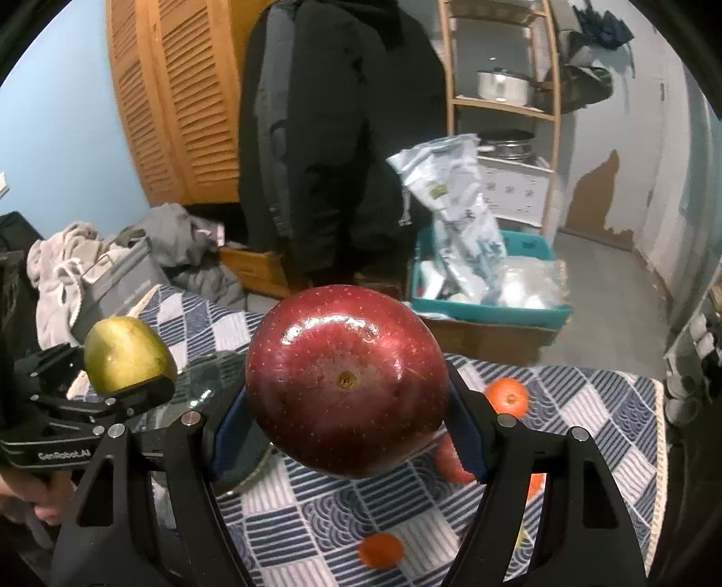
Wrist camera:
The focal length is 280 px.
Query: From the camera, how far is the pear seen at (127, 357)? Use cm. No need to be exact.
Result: 13 cm or so.
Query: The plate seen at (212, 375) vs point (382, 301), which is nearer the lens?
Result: It's point (382, 301).
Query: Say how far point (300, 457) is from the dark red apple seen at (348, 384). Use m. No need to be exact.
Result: 0.03 m
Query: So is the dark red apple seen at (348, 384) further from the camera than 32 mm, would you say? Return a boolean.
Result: True
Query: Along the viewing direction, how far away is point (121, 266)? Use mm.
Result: Point (121, 266) sits about 531 mm away.
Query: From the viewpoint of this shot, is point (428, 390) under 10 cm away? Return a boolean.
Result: True
